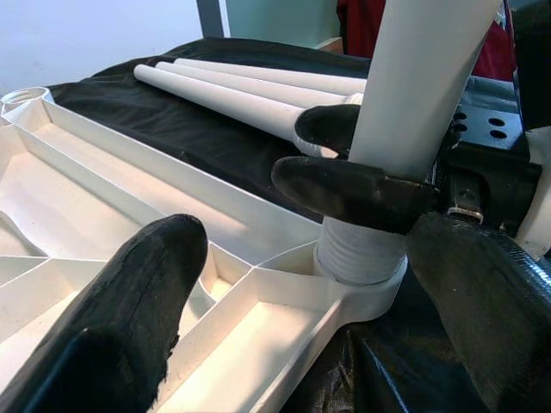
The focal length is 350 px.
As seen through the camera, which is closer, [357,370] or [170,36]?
[357,370]

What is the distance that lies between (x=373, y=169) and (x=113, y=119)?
387mm

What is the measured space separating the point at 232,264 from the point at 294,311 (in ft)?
0.150

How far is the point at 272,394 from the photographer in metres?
0.153

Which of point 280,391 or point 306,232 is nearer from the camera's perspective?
point 280,391

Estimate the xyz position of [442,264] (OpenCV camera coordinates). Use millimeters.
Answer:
(39, 14, 84)

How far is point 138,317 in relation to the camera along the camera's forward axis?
0.063 m

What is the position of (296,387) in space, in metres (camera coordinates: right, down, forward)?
(0.008, 0.090, 0.172)

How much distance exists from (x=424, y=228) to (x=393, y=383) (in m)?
0.104

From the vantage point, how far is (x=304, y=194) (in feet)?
0.497

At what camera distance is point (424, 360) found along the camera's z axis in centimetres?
17.2

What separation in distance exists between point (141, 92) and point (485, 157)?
0.470 m

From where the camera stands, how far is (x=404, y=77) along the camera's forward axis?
0.398 feet

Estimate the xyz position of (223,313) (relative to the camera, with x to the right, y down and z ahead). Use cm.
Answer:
(-3.1, 5.7, 18.4)

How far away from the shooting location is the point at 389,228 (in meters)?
0.142

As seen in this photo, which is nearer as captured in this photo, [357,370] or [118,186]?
[357,370]

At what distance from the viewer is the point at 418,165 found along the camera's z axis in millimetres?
141

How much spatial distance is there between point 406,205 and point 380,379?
0.087 metres

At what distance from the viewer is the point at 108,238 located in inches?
9.72

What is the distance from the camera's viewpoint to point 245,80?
1.419 ft

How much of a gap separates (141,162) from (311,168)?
0.706ft

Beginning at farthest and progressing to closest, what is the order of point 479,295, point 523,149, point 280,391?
1. point 280,391
2. point 523,149
3. point 479,295

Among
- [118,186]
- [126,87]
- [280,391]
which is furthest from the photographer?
[126,87]
